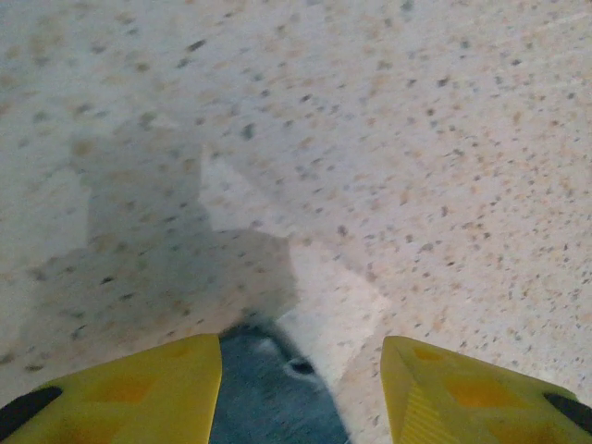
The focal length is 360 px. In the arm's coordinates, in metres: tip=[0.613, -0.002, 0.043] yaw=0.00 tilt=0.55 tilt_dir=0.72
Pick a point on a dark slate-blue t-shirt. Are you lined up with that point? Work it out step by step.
Dark slate-blue t-shirt: pixel (269, 399)
Where the gripper would land: (268, 319)
Gap right in the image ≈ -0.001 m
Gap up in the image ≈ -0.026 m
Image right, in the arm's axes = (cos(yaw), sin(yaw)) = (cos(0.00), sin(0.00)) = (1.000, 0.000)
Image up, in the arm's axes = (-sin(yaw), cos(yaw)) = (0.000, 1.000)
Move = gap right × image right + gap up × image up = -0.001 × (1.000, 0.000) + (-0.026) × (0.000, 1.000) = (-0.001, -0.026) m
Target = tip + move = (0.613, -0.002) + (-0.001, -0.026) = (0.612, -0.028) m
Length of the move = √((-0.001)² + (-0.026)²) = 0.026 m
Lined up (within 0.02 m)? 0.026 ≥ 0.02, so no
